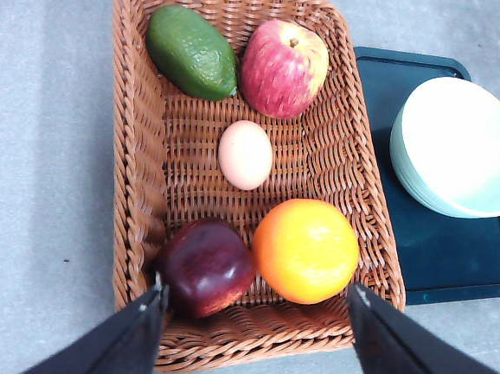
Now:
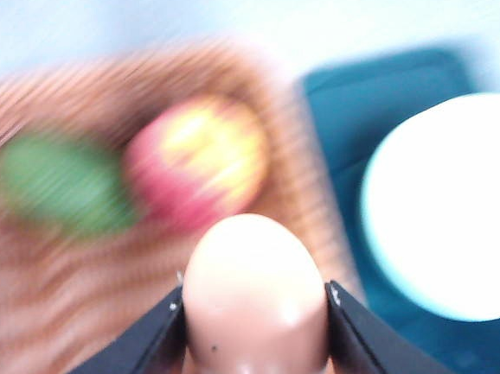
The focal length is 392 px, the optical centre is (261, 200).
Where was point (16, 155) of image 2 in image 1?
[174, 11]
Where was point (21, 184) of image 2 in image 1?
[172, 30]
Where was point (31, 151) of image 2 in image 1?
[184, 12]
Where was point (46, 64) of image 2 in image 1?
out of view
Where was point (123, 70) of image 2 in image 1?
out of view
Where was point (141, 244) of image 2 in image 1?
[222, 117]
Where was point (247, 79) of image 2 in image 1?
[329, 20]
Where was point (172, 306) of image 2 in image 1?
on the gripper
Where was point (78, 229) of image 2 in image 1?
[197, 77]
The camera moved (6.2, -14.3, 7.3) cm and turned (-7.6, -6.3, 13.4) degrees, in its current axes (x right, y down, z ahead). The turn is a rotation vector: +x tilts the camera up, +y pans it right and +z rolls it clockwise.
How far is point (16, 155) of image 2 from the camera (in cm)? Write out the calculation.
Same point in image 1: (174, 11)
Lens distortion: small
Corrected for the turn = (174, 11) rotated by (7.6, 6.3, -13.4) degrees = (164, -29)
Parallax in y = -29 − 155 = -184 px
Pixels from centre = -29 − 200 = -229 px
Depth = (focal length × move down − pixels from centre × move ahead) ÷ parallax = (392 × (-14.3) − (-229) × 7.3) ÷ (-184) = (-5605.6 − (-1671.7)) ÷ (-184) = -3933.9 ÷ (-184) = 21.4 cm
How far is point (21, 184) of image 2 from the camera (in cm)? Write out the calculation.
Same point in image 1: (172, 30)
Lens distortion: small
Corrected for the turn = (172, 30) rotated by (7.6, 6.3, -13.4) degrees = (167, -8)
Parallax in y = -8 − 184 = -192 px
Pixels from centre = -8 − 200 = -208 px
Depth = (focal length × move down − pixels from centre × move ahead) ÷ parallax = (392 × (-14.3) − (-208) × 7.3) ÷ (-192) = (-5605.6 − (-1518.4)) ÷ (-192) = -4087.2 ÷ (-192) = 21.3 cm
